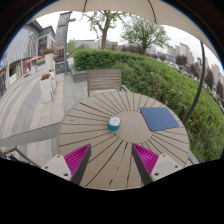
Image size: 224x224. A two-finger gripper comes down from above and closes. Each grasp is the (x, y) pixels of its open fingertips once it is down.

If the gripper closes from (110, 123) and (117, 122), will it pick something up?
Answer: No

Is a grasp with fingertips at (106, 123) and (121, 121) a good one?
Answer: Yes

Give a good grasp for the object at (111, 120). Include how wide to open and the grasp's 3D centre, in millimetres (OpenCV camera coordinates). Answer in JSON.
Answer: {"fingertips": [[106, 123], [121, 125]], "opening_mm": 79, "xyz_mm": [9, 66, 438]}

